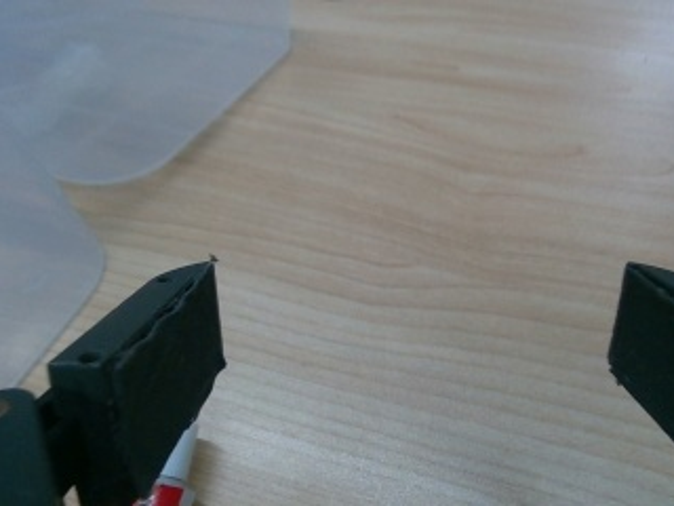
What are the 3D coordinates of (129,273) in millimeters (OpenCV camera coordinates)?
(-86, 8, 198)

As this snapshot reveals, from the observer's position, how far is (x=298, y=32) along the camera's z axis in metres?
0.319

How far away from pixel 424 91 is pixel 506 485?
0.211m

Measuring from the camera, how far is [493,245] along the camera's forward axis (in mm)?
190

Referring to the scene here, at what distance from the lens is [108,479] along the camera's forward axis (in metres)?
0.066

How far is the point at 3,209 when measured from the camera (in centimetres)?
16.0

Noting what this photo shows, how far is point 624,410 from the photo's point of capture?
14.2 centimetres

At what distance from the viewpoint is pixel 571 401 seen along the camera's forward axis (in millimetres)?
145

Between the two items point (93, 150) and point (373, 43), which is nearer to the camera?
point (93, 150)

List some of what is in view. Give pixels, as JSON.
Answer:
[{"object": "clear box", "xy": [3, 262]}]

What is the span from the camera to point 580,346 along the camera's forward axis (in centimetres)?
15.7

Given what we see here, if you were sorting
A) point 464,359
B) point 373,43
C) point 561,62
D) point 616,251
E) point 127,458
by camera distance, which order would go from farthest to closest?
point 373,43 → point 561,62 → point 616,251 → point 464,359 → point 127,458

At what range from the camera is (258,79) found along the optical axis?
28.4 cm

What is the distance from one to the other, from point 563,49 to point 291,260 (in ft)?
0.759

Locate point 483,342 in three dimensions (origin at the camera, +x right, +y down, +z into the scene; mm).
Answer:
(53, 32, 162)

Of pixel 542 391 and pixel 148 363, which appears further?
pixel 542 391

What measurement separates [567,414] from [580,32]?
26.9 centimetres

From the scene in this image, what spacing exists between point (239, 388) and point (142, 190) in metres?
0.119
